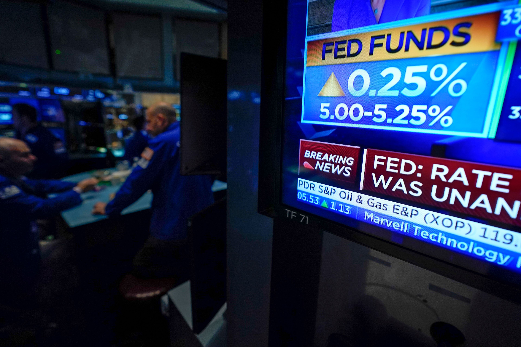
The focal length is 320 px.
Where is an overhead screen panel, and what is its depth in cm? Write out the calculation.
Position in the image: (138, 46)
Opposite edges: (132, 14), (144, 77)
Size in pixels = √((144 - 132)² + (77 - 14)²) = 64 px
Actual size ≈ 71.3 cm
Distance = focal length · actual size / size in pixels = 320 · 71.3 / 64 = 356.5 cm
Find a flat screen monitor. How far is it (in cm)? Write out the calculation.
Position in the image: (202, 114)
Opposite edges: (201, 56), (203, 173)
Size in pixels = √((203 - 201)² + (173 - 56)²) = 117 px
Actual size ≈ 37.4 cm
Distance = focal length · actual size / size in pixels = 320 · 37.4 / 117 = 102.3 cm
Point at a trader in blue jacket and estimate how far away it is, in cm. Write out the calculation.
Position in the image: (164, 201)
Opposite edges: (160, 277), (163, 102)
Size in pixels = √((163 - 160)² + (277 - 102)²) = 175 px
Actual size ≈ 91.3 cm
Distance = focal length · actual size / size in pixels = 320 · 91.3 / 175 = 166.9 cm
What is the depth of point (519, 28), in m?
0.513
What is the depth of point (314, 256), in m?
0.852
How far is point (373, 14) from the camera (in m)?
0.605
